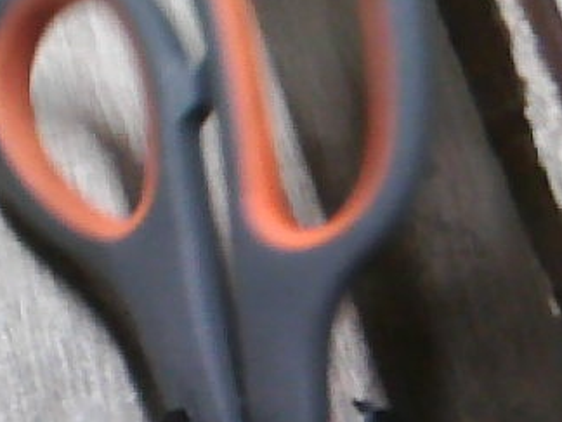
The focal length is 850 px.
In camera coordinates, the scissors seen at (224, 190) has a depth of 11.2 cm.
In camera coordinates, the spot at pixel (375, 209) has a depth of 10.2 cm.
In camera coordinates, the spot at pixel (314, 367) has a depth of 10.3 cm.
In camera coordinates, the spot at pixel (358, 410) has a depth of 16.1 cm.
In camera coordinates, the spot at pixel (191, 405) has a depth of 10.9 cm.
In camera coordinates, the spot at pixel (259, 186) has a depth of 10.8 cm.
